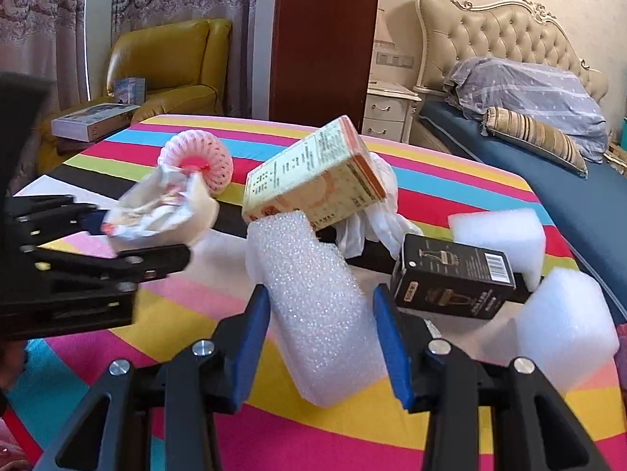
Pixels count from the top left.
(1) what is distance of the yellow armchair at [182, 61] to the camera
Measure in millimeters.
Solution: About 1311 mm from the camera.
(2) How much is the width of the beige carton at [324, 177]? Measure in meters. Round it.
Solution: Looks like 0.07 m.
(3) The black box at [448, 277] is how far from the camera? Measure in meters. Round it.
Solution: About 0.17 m.
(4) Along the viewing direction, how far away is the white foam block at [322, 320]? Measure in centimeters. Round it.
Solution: About 12 cm from the camera.
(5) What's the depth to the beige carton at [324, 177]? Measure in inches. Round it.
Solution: Close to 8 in.
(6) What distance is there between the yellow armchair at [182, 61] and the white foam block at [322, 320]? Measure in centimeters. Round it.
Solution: They're about 170 cm apart.
